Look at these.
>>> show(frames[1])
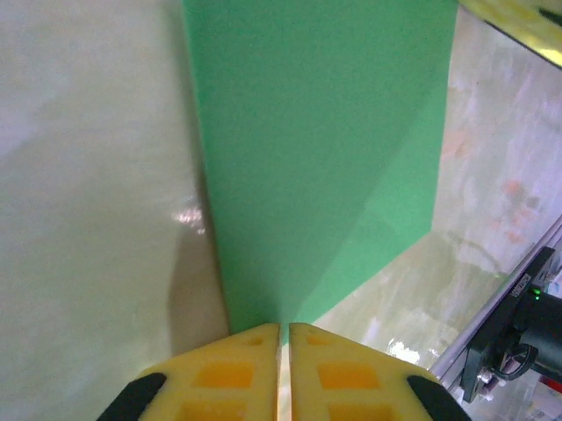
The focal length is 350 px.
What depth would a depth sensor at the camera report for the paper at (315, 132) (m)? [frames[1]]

0.082

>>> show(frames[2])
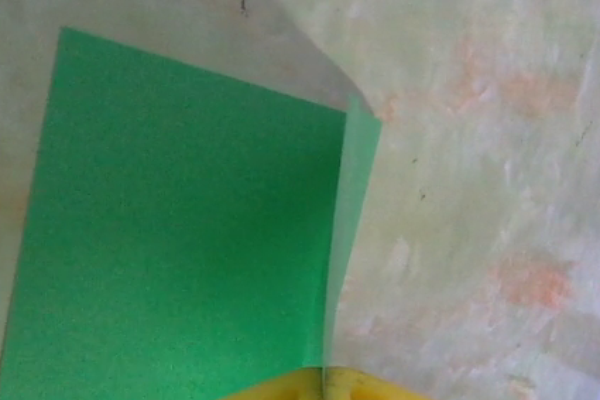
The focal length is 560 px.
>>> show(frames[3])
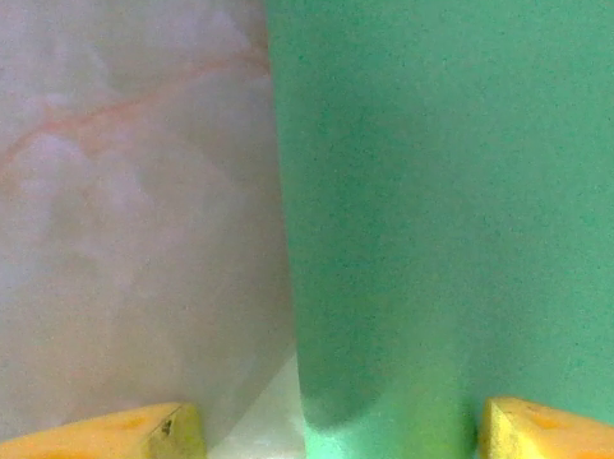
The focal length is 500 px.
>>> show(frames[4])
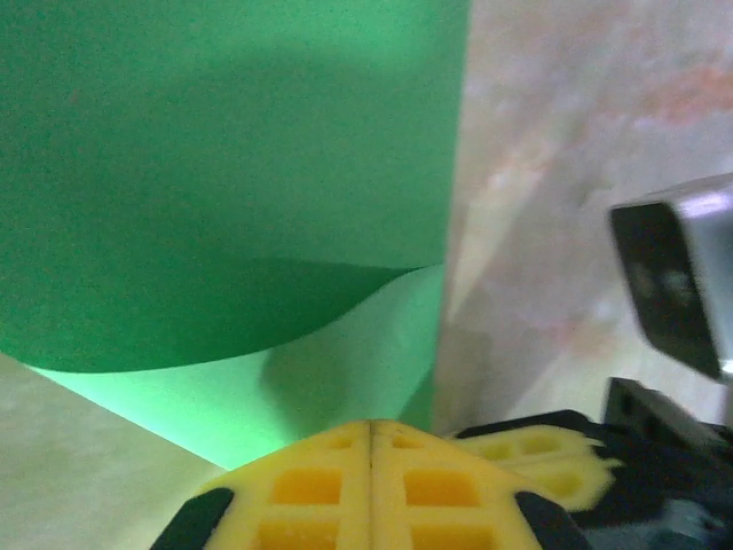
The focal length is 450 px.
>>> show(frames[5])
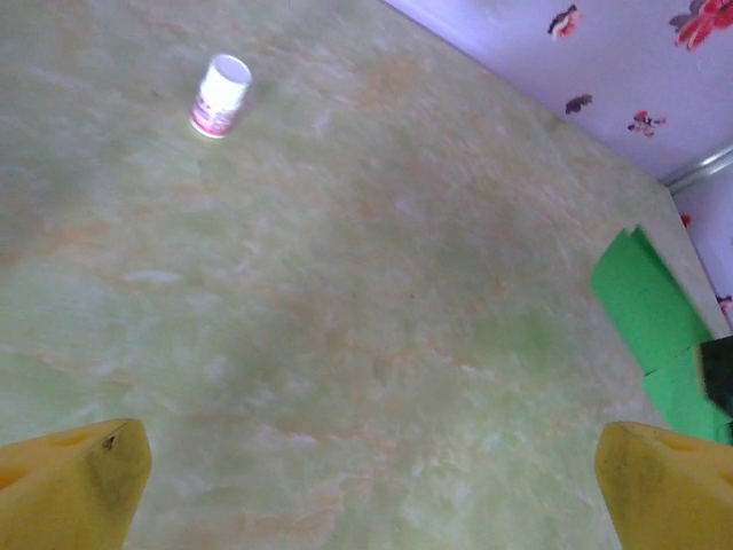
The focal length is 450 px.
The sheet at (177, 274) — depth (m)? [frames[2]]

0.127

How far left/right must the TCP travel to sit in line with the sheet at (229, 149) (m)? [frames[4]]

left 0.027

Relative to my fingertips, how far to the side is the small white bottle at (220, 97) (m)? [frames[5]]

left 0.100

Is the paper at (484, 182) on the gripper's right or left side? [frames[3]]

right

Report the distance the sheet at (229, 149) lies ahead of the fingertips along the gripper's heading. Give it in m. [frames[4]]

0.016

